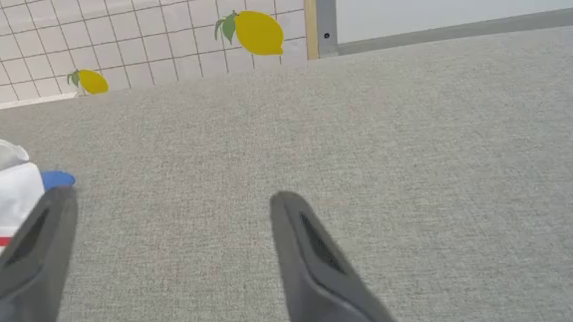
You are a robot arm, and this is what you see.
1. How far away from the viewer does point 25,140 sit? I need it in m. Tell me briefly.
0.345 meters from the camera.
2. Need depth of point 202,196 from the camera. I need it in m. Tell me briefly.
Depth: 0.271 meters.
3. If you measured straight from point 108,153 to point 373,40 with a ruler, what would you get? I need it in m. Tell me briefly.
Roughly 0.887 meters in a straight line.
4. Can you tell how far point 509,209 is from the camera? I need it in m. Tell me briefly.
Around 0.255 meters.
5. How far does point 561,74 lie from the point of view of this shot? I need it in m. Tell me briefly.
Its depth is about 0.358 meters.
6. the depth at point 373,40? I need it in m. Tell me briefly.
It's about 1.115 meters away.
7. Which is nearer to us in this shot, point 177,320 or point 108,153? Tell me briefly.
The closer one is point 177,320.
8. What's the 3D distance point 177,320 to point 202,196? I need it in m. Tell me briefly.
Somewhere around 0.080 meters.
